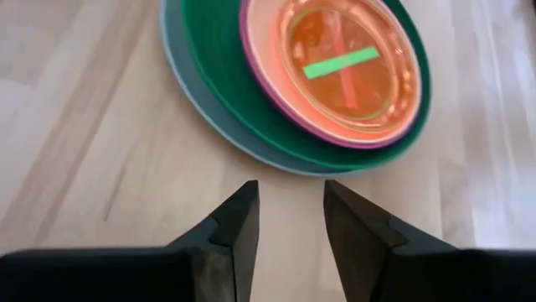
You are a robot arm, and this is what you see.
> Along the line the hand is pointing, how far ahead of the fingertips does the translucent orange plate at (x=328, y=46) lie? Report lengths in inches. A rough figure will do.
About 7 inches.
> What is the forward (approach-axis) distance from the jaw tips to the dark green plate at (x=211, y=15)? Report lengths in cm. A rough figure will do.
About 15 centimeters.
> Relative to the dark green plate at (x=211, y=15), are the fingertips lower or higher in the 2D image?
Lower.
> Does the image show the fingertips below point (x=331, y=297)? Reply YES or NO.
NO.
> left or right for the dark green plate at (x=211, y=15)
Left.
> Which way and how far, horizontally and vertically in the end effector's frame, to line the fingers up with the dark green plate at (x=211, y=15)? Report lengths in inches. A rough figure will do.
Left 2 inches, up 3 inches.
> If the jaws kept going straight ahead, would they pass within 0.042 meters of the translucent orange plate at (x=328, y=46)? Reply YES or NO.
NO.
